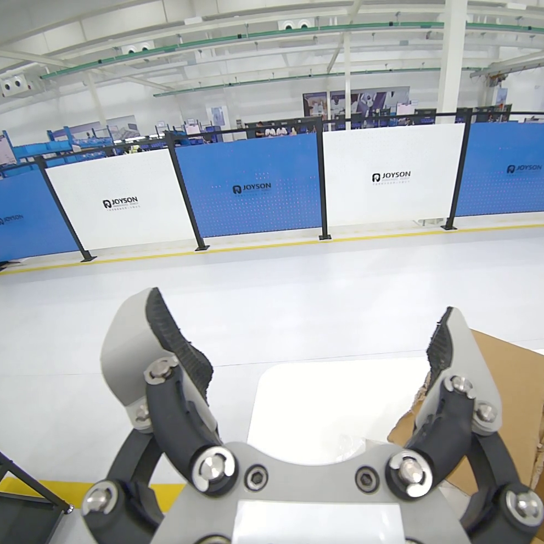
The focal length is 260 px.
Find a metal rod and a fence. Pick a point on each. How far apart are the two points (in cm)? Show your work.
Metal rod: pixel (469, 121), depth ≈ 242.6 cm
Fence: pixel (202, 186), depth ≈ 267.3 cm
Difference in the image plane ≈ 269.7 cm
Depth difference = 267.3 - 242.6 = 24.7 cm
Distance = √(difference in the image plane² + depth difference²) = √(269.7² + 24.7²) = 270.8 cm
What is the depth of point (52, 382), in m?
1.446
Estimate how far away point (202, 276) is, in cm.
236.4
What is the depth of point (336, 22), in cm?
633.5
